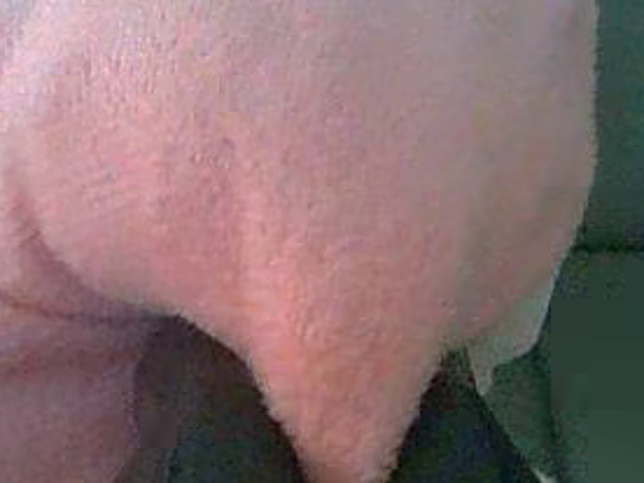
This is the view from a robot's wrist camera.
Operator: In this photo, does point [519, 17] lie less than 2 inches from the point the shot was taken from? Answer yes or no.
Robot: No.
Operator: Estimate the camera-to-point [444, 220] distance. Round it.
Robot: 3 inches.
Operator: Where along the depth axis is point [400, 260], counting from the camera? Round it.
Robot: 3 inches.
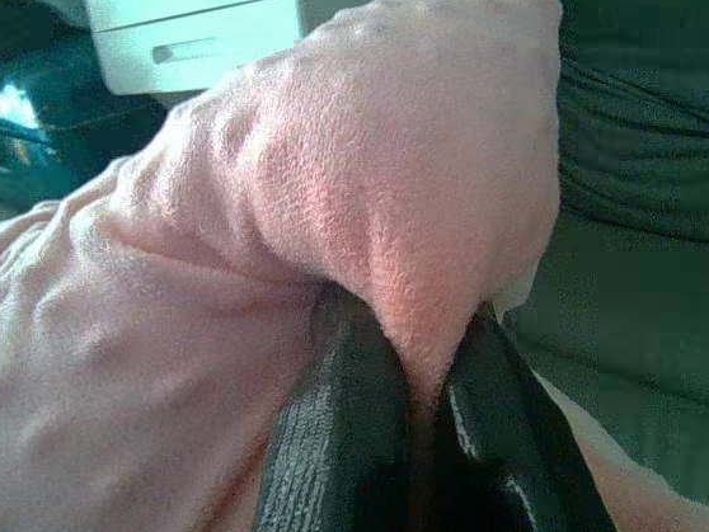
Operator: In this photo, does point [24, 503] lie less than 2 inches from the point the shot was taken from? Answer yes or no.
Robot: No.
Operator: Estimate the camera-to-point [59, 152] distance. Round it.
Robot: 31 inches.
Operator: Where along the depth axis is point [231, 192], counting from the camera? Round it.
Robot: 4 inches.
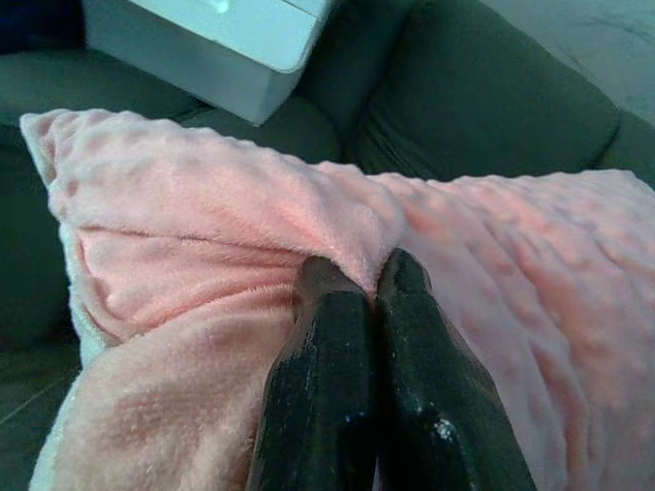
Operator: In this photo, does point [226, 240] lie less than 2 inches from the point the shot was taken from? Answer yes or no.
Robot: No.
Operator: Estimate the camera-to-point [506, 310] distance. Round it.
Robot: 6 inches.
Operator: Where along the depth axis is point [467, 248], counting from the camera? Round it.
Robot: 6 inches.
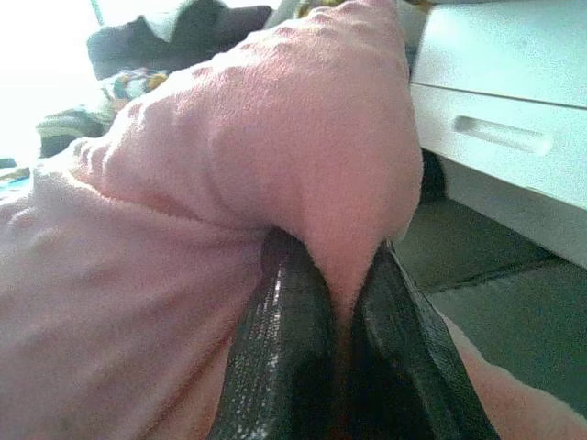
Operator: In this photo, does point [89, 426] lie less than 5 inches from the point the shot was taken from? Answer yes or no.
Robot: Yes.
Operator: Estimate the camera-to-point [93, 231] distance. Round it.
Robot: 4 inches.
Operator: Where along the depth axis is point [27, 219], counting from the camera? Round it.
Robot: 5 inches.
